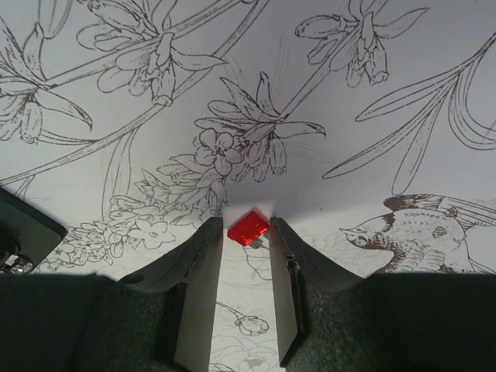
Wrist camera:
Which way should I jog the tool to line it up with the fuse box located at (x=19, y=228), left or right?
left

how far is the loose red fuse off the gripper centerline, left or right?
right 0.005m

